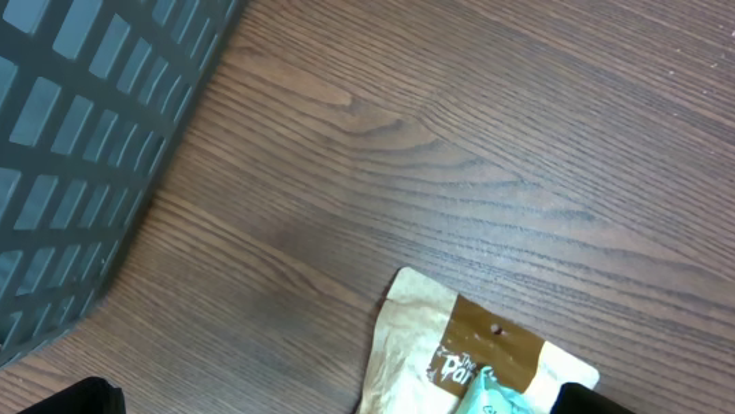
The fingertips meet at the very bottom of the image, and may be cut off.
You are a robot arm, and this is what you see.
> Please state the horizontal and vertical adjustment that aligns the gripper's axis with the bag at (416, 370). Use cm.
right by 6.2 cm / down by 14.4 cm
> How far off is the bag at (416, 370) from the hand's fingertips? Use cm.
around 23.4 cm
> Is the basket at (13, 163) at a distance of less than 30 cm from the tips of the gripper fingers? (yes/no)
yes
